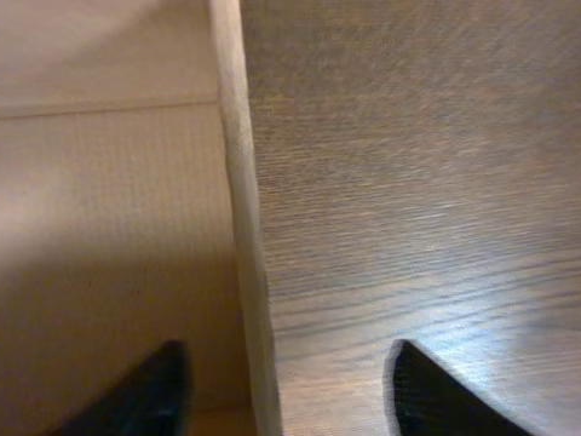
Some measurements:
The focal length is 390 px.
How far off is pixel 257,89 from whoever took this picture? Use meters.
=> 0.165 m
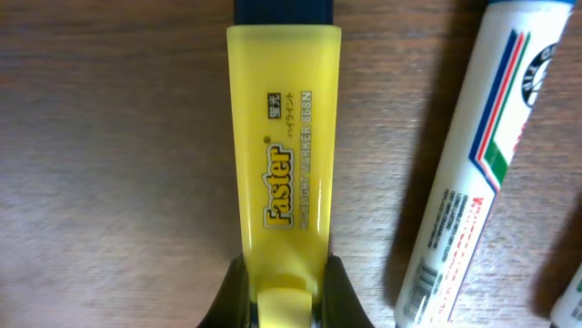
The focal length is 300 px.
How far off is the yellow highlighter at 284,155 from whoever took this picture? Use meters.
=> 0.070 m
